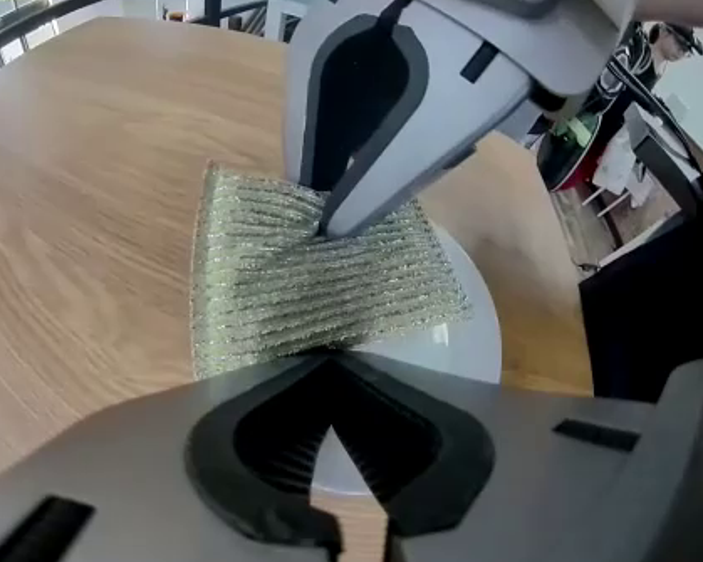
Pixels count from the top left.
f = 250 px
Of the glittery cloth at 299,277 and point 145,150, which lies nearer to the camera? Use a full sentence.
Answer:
Between point 145,150 and the glittery cloth at 299,277, the nearer to the camera turns out to be the glittery cloth at 299,277.
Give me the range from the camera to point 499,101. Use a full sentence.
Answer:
Relative to the camera, point 499,101 sits at a depth of 0.058 metres.
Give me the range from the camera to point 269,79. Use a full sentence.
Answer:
From the lens, point 269,79 is about 0.201 metres away.
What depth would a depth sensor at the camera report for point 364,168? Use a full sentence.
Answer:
The camera sees point 364,168 at a depth of 0.092 metres.
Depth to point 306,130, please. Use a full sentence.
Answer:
From the lens, point 306,130 is about 0.099 metres away.
